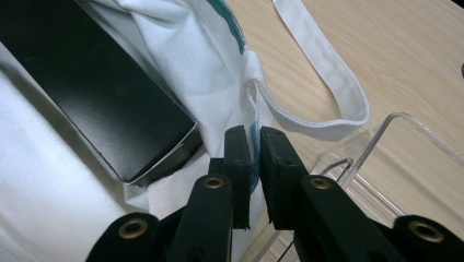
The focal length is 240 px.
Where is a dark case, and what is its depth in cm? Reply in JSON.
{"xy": [136, 127], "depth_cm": 13.1}
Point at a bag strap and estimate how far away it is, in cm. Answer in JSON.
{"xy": [350, 87], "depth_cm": 21.6}
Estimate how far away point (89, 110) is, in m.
0.13
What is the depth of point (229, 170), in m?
0.08
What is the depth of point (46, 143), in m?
0.15
